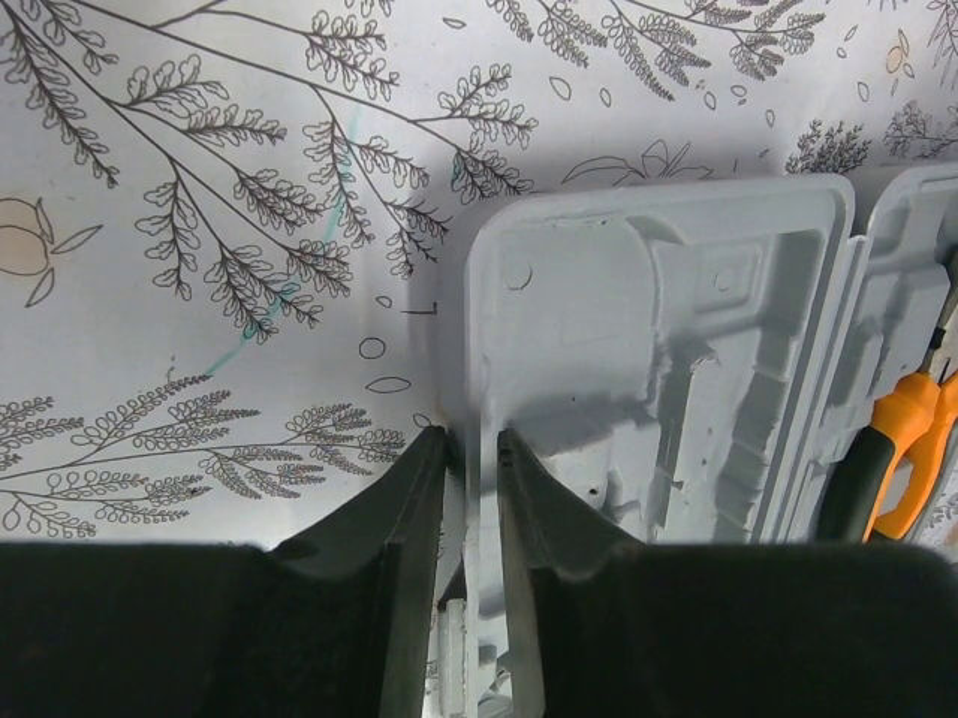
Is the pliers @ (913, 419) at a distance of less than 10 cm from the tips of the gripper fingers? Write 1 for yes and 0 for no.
0
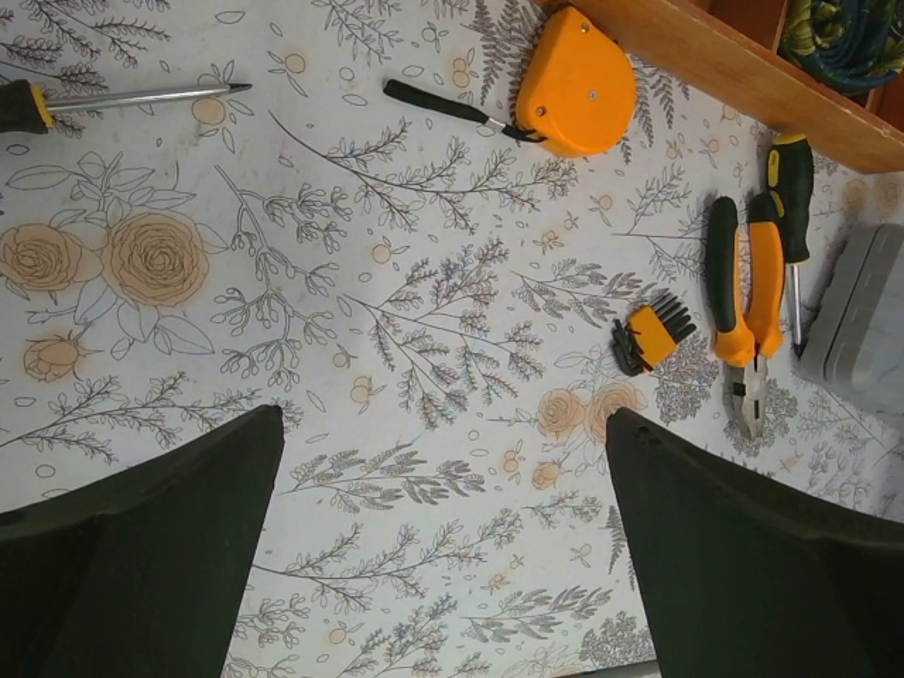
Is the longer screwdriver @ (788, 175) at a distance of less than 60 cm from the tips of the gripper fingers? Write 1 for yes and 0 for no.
1
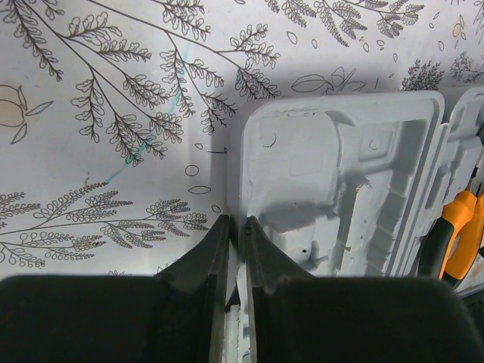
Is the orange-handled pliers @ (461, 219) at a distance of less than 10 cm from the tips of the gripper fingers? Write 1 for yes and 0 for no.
0
